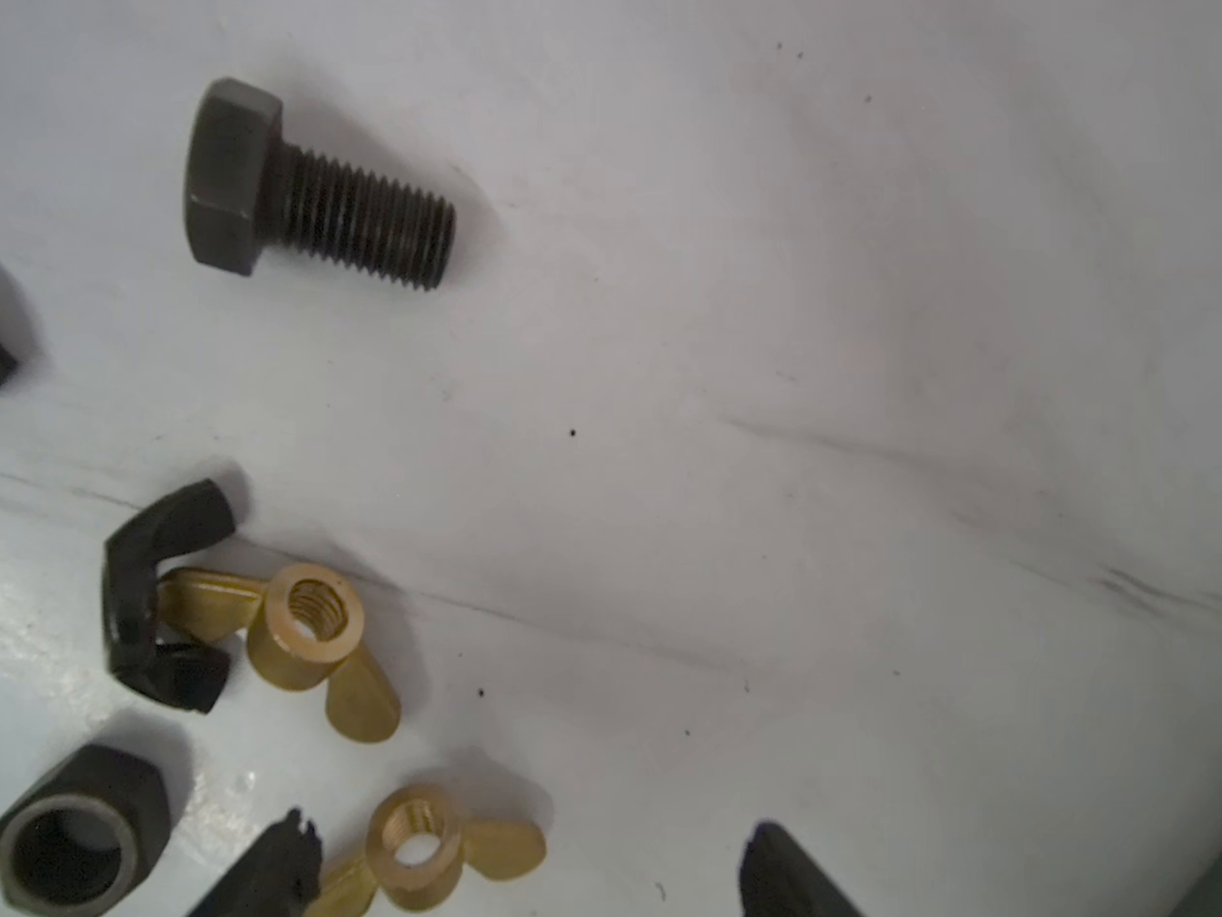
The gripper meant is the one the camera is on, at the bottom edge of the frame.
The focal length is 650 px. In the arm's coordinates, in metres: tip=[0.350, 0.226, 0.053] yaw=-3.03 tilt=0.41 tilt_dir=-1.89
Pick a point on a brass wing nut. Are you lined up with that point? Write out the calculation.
Brass wing nut: pixel (262, 606)
Spot straight below the gripper: (477, 730)
Offset right in the picture ~ -0.038 m
Offset up in the picture ~ 0.030 m
Picture right, in the arm's axes = (cos(yaw), sin(yaw)) = (cos(-3.03), sin(-3.03)) = (-0.994, -0.111)
Picture up, in the arm's axes = (-sin(yaw), cos(yaw)) = (0.111, -0.994)
Move = offset right * picture right + offset up * picture up = -0.038 * (-0.994, -0.111) + 0.030 * (0.111, -0.994) = (0.041, -0.026) m
Target = tip + move = (0.350, 0.226) + (0.041, -0.026) = (0.391, 0.200) m
Distance to move = sqrt(0.041**2 + (-0.026)**2) = 0.049 m
Lined up (within 0.02 m)? 0.049 >= 0.02, so no
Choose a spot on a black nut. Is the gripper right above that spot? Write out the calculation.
Black nut: pixel (80, 837)
Spot straight below the gripper: (477, 730)
Offset right in the picture ~ -0.073 m
Offset up in the picture ~ -0.011 m
Picture right, in the arm's axes = (cos(yaw), sin(yaw)) = (cos(-3.03), sin(-3.03)) = (-0.994, -0.111)
Picture up, in the arm's axes = (-sin(yaw), cos(yaw)) = (0.111, -0.994)
Move = offset right * picture right + offset up * picture up = -0.073 * (-0.994, -0.111) + (-0.011) * (0.111, -0.994) = (0.071, 0.019) m
Target = tip + move = (0.350, 0.226) + (0.071, 0.019) = (0.421, 0.245) m
Distance to move = sqrt(0.071**2 + 0.019**2) = 0.073 m
Lined up (within 0.02 m)? 0.073 >= 0.02, so no
